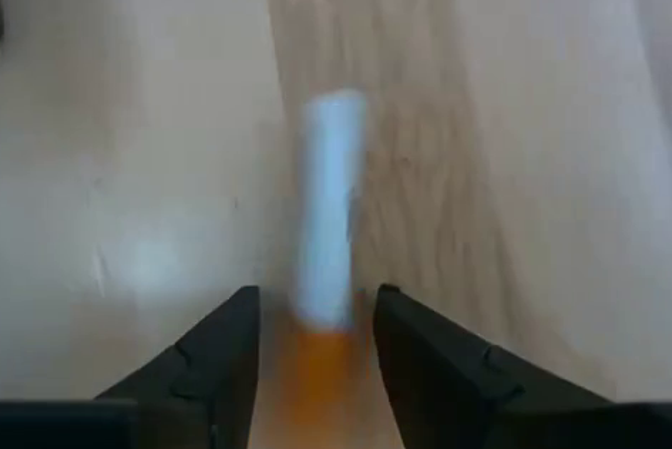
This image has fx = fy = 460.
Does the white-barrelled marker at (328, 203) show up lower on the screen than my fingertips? No.
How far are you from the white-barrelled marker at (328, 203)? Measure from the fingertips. Close to 26 millimetres.
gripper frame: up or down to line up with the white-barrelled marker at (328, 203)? The gripper should go up.
